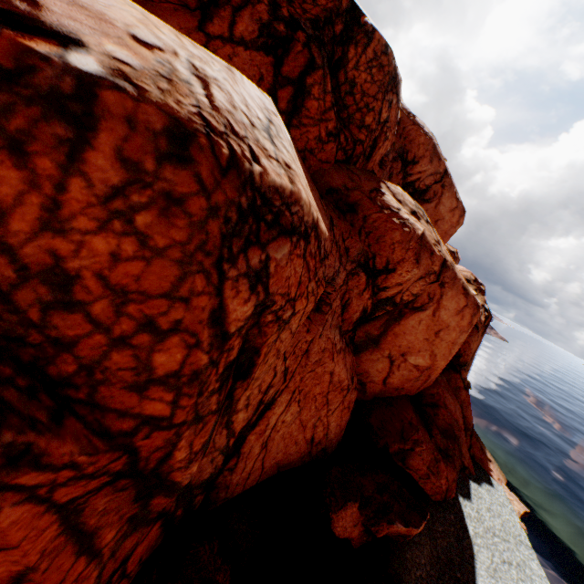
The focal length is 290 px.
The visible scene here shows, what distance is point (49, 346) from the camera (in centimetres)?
414

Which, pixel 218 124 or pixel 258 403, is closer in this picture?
pixel 218 124

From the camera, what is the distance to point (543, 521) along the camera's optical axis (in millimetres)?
25047

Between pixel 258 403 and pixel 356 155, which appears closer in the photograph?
pixel 258 403

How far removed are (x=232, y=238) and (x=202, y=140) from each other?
1451 millimetres

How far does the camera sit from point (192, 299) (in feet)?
15.0

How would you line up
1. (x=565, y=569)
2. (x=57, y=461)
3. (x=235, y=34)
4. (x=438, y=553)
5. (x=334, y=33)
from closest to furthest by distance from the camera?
(x=57, y=461)
(x=235, y=34)
(x=334, y=33)
(x=438, y=553)
(x=565, y=569)

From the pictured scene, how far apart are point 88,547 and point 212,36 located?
49.0 ft

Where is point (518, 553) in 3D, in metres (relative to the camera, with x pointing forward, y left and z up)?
(19.28, -14.97, -17.26)

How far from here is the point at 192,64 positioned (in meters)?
5.36

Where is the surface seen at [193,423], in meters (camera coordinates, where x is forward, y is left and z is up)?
(5.50, 1.85, -2.48)

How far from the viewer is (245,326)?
562 centimetres

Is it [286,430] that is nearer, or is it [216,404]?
[216,404]

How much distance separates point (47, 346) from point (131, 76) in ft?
12.7

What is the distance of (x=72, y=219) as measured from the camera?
3.72 meters

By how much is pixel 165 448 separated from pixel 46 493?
1622mm

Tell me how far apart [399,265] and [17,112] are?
14.8m

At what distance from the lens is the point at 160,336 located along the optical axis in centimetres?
447

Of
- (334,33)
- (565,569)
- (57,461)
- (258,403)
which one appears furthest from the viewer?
(565,569)

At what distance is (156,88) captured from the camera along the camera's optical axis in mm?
4062

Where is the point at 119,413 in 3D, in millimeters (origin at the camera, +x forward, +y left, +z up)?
(4535, 2671, -1892)

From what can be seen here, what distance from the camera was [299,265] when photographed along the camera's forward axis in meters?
7.08

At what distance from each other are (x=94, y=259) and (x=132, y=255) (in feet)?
1.52
